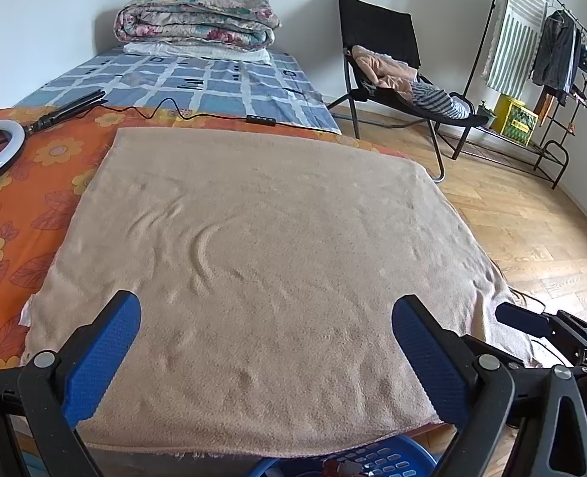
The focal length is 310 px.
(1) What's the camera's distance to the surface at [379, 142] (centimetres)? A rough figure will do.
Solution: 150 centimetres
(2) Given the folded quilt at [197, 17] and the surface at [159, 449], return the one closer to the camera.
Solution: the surface at [159, 449]
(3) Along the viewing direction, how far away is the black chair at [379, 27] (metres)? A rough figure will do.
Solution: 1.36 metres
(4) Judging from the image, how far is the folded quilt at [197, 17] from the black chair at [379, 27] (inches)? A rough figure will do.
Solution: 39 inches
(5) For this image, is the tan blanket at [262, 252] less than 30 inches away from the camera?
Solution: yes
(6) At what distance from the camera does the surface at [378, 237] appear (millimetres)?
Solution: 428 millimetres
